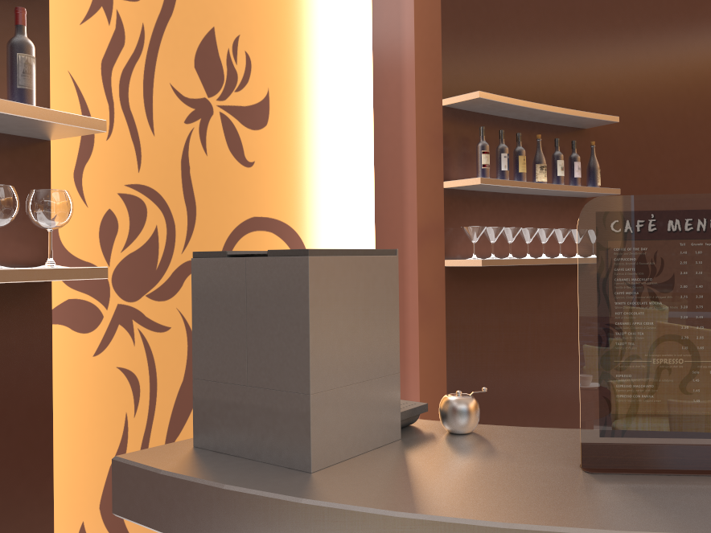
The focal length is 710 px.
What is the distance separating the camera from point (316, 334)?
110cm

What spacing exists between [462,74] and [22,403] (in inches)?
112

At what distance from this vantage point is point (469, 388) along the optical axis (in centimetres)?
398

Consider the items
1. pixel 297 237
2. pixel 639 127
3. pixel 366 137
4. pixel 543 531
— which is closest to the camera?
pixel 543 531

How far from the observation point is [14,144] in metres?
2.06

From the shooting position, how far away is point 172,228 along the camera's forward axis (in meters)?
3.42

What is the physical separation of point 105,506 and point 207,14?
94.5 inches

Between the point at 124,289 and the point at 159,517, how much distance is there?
2261mm

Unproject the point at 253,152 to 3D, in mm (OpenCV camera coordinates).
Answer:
(-547, -614, 3814)

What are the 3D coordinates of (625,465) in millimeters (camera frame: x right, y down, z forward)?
(406, 300, 1084)

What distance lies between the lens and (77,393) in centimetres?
306

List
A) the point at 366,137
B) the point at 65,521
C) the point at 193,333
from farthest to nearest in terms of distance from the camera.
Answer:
the point at 366,137, the point at 65,521, the point at 193,333

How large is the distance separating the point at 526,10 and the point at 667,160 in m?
1.56

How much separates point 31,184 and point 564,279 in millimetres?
3311

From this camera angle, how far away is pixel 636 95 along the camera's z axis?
4.84 meters

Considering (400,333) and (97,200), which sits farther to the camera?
(400,333)

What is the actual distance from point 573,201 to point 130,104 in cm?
276

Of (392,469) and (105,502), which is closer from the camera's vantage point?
(392,469)

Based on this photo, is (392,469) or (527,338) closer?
(392,469)

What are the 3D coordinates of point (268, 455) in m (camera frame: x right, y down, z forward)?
(-0.14, 0.30, 1.14)

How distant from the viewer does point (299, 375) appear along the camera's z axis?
110 cm

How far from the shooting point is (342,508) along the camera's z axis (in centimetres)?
94

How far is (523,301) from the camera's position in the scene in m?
4.27
